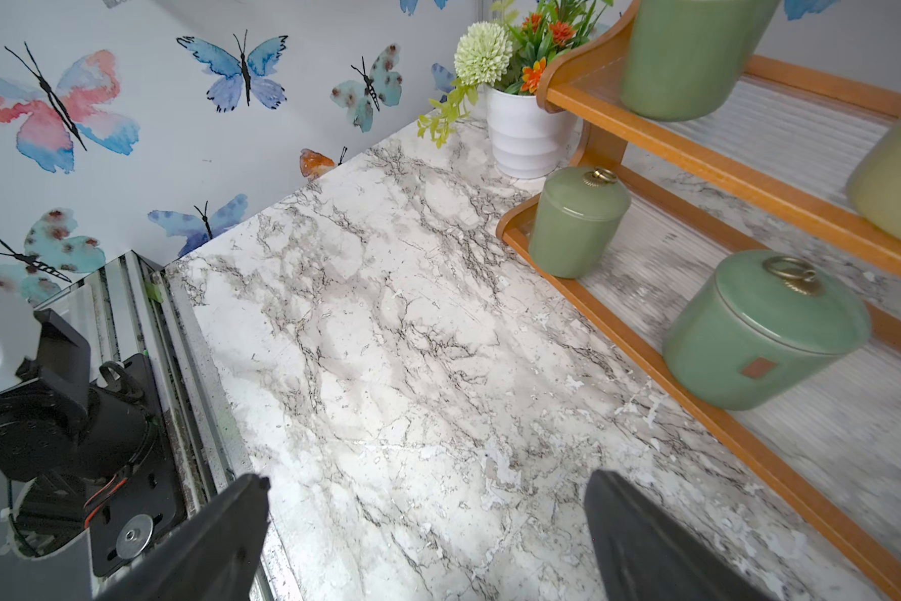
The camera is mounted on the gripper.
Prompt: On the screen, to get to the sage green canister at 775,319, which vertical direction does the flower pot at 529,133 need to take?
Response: down

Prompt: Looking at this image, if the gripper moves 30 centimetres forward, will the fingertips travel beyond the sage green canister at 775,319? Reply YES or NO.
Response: YES

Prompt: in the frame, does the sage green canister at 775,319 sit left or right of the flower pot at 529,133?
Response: right

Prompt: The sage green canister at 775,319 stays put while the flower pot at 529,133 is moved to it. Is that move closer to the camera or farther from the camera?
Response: closer

